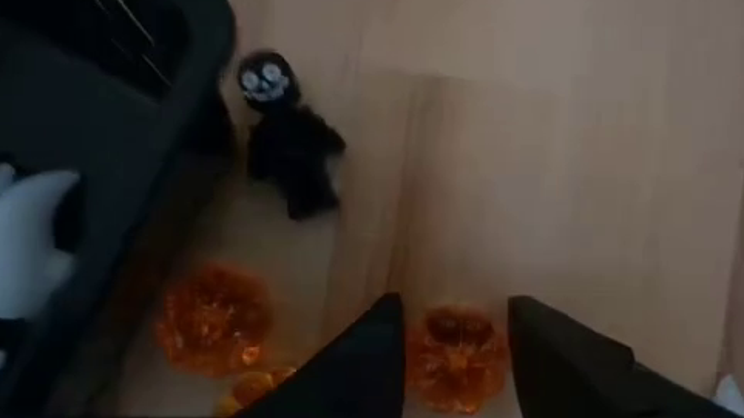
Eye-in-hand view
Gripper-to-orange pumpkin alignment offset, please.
0.1 inches left, 0.4 inches down
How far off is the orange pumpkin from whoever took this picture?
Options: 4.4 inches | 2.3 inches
4.4 inches
